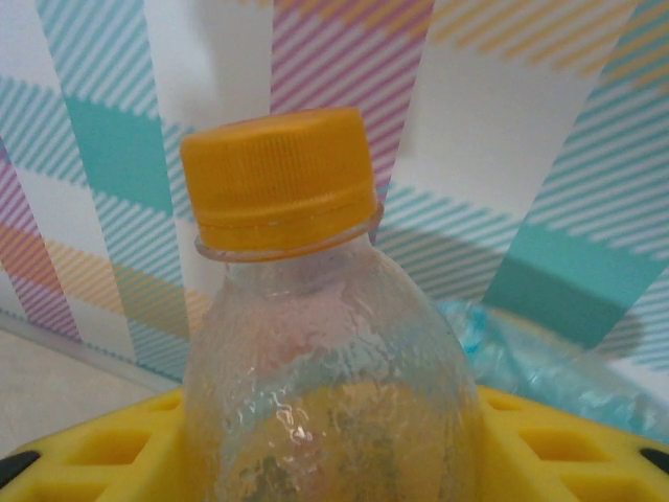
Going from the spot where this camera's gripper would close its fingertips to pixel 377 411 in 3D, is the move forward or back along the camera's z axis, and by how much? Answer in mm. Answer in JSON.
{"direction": "back", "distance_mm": 27}

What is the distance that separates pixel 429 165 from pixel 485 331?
0.10 metres

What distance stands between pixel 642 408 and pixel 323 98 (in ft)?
0.78

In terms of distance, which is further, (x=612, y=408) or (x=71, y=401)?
(x=71, y=401)

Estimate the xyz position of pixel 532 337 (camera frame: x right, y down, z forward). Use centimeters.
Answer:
(10.6, 4.4, 21.4)

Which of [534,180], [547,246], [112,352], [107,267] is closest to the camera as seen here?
[534,180]

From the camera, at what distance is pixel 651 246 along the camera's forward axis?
0.24m

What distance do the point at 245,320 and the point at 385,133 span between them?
20.4cm

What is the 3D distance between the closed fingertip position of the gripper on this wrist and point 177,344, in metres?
0.43

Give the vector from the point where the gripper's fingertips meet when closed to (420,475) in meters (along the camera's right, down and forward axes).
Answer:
(0.013, 0.001, -0.026)

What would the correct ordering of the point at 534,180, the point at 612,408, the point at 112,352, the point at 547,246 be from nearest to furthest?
the point at 612,408 → the point at 534,180 → the point at 547,246 → the point at 112,352

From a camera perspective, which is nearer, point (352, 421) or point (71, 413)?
point (352, 421)

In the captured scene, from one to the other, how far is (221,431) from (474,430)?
0.05 meters

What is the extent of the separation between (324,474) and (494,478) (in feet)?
0.10

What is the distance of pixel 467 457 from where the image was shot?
74 mm

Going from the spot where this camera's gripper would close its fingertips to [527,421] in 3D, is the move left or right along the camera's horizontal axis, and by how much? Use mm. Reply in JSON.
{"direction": "right", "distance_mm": 33}

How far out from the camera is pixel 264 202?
0.226ft

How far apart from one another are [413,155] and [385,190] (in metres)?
0.03

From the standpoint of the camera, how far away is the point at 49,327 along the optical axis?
559mm

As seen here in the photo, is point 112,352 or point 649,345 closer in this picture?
point 649,345

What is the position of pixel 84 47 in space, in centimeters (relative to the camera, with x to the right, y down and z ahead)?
(-17.1, -14.3, 28.4)

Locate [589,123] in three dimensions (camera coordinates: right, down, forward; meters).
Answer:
(0.137, -0.068, 0.214)

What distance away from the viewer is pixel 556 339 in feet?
0.70

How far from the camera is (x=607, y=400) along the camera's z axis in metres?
0.20

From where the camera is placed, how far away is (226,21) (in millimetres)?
243

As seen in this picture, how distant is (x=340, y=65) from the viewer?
0.24 m

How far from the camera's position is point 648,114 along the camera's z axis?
0.669ft
